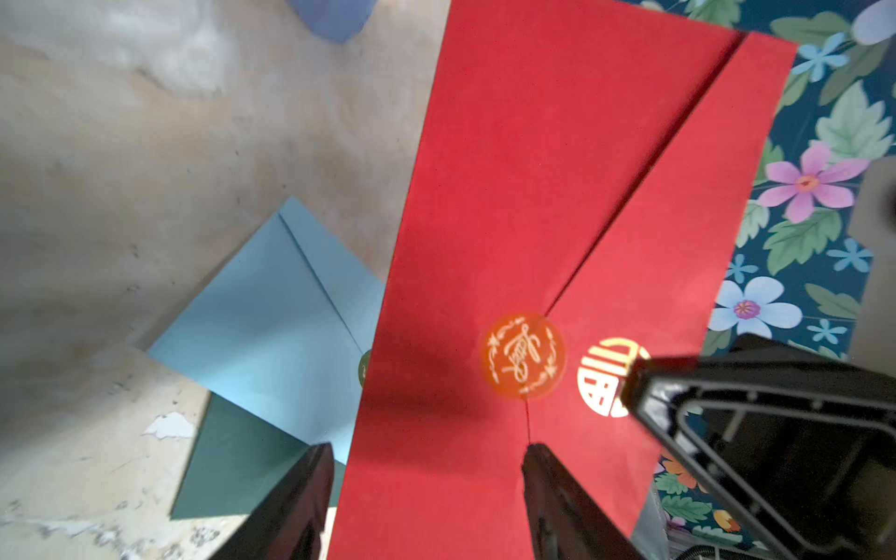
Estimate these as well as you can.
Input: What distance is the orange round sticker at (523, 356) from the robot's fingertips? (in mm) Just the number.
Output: 45
